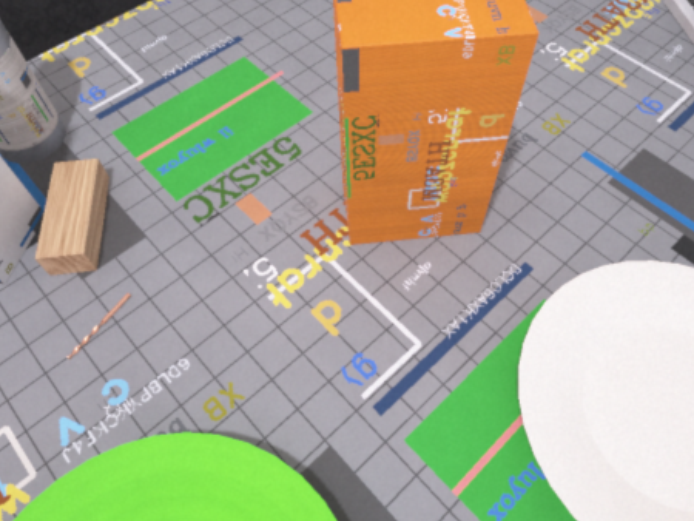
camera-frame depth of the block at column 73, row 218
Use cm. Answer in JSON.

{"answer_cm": 39.8}

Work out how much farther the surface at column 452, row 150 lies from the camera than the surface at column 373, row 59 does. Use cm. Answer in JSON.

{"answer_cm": 6.1}

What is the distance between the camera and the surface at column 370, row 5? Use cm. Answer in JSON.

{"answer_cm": 27.8}

